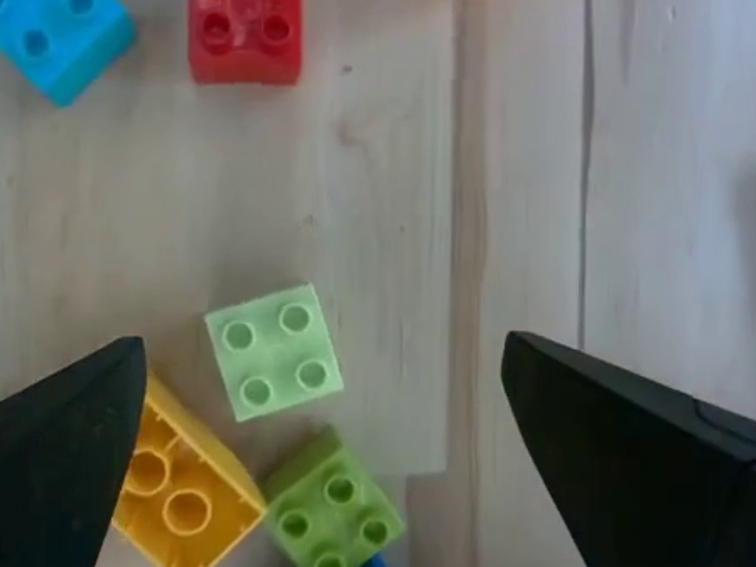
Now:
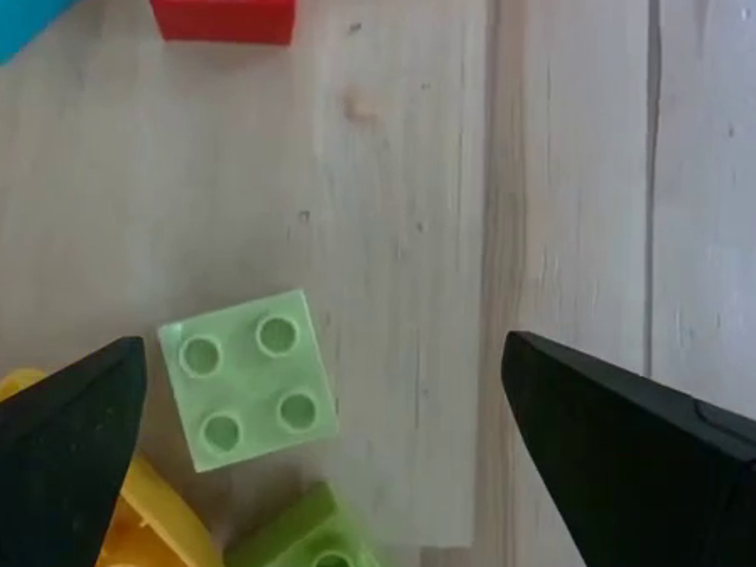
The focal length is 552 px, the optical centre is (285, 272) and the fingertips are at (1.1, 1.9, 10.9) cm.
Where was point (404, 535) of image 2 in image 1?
[393, 465]
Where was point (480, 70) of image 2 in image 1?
[448, 101]
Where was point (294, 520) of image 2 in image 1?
[309, 455]
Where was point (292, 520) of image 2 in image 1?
[307, 455]
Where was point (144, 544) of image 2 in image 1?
[200, 474]
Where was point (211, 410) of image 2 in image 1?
[248, 376]
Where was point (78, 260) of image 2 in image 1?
[133, 260]
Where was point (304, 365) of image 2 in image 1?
[316, 340]
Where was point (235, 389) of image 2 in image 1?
[265, 360]
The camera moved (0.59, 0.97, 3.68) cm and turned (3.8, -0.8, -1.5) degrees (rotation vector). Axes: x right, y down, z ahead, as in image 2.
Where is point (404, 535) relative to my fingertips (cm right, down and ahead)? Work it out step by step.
In image 1: (393, 465)
Lens distortion: small, but the parallax is too slight for a reliable depth
Depth by eye ~ 13.7 cm
Right of the camera = (x - centre x) * depth / focal length = (404 - 285) * 13.7 / 552 = 3.0 cm
Down from the camera = (y - centre y) * depth / focal length = (535 - 272) * 13.7 / 552 = 6.5 cm
From the fingertips = (right, down, depth) - fingertips = (3.0, 6.5, 13.7) - (1.1, 1.9, 10.9) = (1.9, 4.6, 2.8) cm
Between the fingers? no
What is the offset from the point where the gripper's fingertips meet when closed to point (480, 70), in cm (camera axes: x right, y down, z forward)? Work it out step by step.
In image 1: (448, 101)
Lens distortion: small
Without the rotation = (448, 101) rotated by (-3.8, 0.8, 1.5) degrees = (457, 144)
Shift in y = 144 - 70 = 74 px
Pixels from centre = 144 - 272 = -128 px
Depth = (focal length * move down - pixels from centre * move ahead) / shift = (552 * 0.97 - (-128) * 3.68) / 74 = (535.44 - (-471.04)) / 74 = 1006.48 / 74 = 13.6 cm
Right of the camera = (x - centre x) * depth / focal length = (480 - 285) * 13.6 / 552 = 4.8 cm
Down from the camera = (y - centre y) * depth / focal length = (70 - 272) * 13.6 / 552 = -5.0 cm
From the fingertips = (right, down, depth) - fingertips = (4.8, -5.0, 13.6) - (1.1, 1.9, 10.9) = (3.7, -6.9, 2.7) cm
Between the fingers? no
